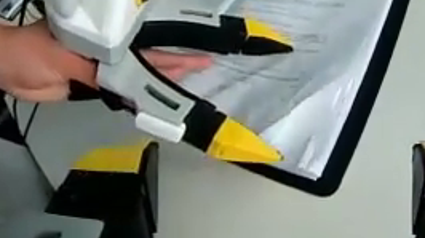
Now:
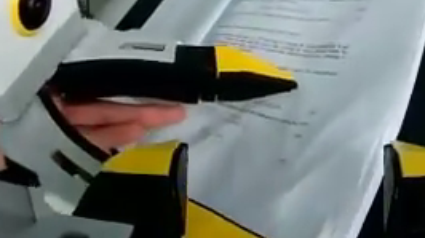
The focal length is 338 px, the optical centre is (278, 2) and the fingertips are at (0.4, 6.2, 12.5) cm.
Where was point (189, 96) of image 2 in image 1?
[224, 50]
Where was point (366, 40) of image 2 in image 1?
[339, 34]
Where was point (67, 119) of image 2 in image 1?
[149, 62]
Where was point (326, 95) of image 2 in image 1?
[311, 63]
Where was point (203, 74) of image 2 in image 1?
[237, 36]
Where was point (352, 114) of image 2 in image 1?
[328, 75]
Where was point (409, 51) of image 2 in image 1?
[367, 44]
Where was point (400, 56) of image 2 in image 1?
[360, 46]
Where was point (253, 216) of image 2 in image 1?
[262, 135]
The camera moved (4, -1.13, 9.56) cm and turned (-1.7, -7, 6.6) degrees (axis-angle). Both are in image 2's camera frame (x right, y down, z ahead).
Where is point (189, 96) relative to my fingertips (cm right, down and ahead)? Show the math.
In image 1: (224, 50)
Lens distortion: small
Corrected for the turn = (224, 50) rotated by (1.7, 7, -6.6) degrees = (271, 43)
Parallax in x = 271 - 189 = 82 px
Pixels from centre = 271 - 278 = -7 px
Depth = (focal length · move right - pixels from centre · move ahead) / parallax = (338 · 4 - (-7) · 9.56) / 82 = (1352 - (-66.92)) / 82 = 1418.92 / 82 = 17.3 cm
Right of the camera ≈ -4.8 cm
Down from the camera ≈ 5.1 cm
Offset = (right, down, depth) - fingertips = (-4.8, 5.1, 17.3) - (0.4, 6.2, 12.5) = (-5.2, -1.1, 4.8) cm
Would closing now pinch that exact spot? no
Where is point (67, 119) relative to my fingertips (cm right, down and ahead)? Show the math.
In image 1: (149, 62)
Lens distortion: too large to triangulate
Depth by eye ≈ 15.6 cm
Right of the camera ≈ -11.9 cm
Down from the camera ≈ 6.6 cm
Offset = (right, down, depth) - fingertips = (-11.9, 6.6, 15.6) - (0.4, 6.2, 12.5) = (-12.3, 0.4, 3.1) cm
Would closing now pinch that exact spot? no
